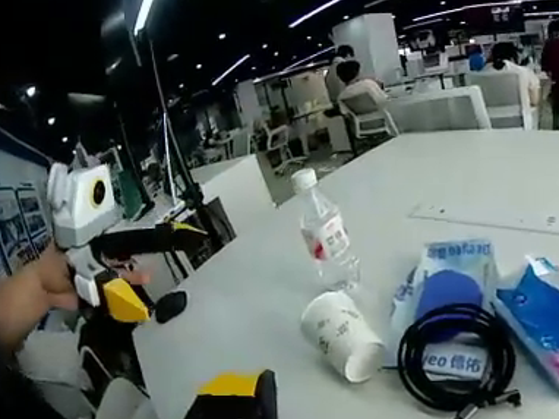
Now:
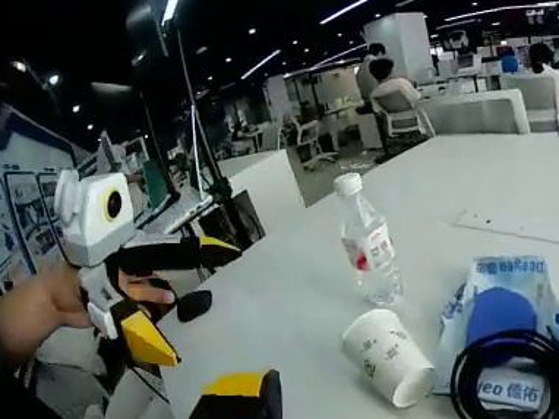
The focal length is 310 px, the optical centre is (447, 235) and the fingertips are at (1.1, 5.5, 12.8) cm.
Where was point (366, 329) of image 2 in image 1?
[321, 310]
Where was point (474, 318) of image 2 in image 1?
[424, 300]
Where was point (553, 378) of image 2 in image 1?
[495, 349]
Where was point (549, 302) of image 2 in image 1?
[494, 280]
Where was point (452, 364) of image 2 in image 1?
[400, 340]
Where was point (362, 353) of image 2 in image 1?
[316, 332]
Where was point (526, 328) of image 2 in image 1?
[471, 306]
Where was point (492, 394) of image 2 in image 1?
[436, 366]
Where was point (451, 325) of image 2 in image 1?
[402, 307]
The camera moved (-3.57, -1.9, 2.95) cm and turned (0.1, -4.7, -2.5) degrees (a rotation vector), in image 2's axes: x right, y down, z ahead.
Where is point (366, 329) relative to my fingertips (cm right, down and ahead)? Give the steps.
Match in image 1: (321, 310)
Lens distortion: large, but it has little effect on this depth
Corrected for the turn = (321, 310) rotated by (-0.1, 4.7, 2.5) degrees = (347, 303)
Parallax in y = 303 − 329 = -26 px
Pixels from centre = 303 − 235 = 68 px
Depth = (focal length × move down − pixels from centre × move ahead) ÷ parallax = (310 × (-1.9) − 68 × 2.95) ÷ (-26) = (-589 − 200.6) ÷ (-26) = -789.6 ÷ (-26) = 30.4 cm
Right of the camera ≈ -8.4 cm
Down from the camera ≈ 9.8 cm
From the fingertips = (right, down, depth) − fingertips = (-8.4, 9.8, 30.4) − (1.1, 5.5, 12.8) = (-9.5, 4.3, 17.6) cm
Would closing now pinch that exact spot? no
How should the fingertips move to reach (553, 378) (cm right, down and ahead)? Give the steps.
Match in image 1: (495, 349)
Lens distortion: too large to triangulate
Depth ≈ 27.1 cm
Right of the camera ≈ 10.6 cm
Down from the camera ≈ 14.3 cm
From the fingertips = (right, down, depth) − fingertips = (10.6, 14.3, 27.1) − (1.1, 5.5, 12.8) = (9.5, 8.8, 14.3) cm
Would closing now pinch that exact spot? no
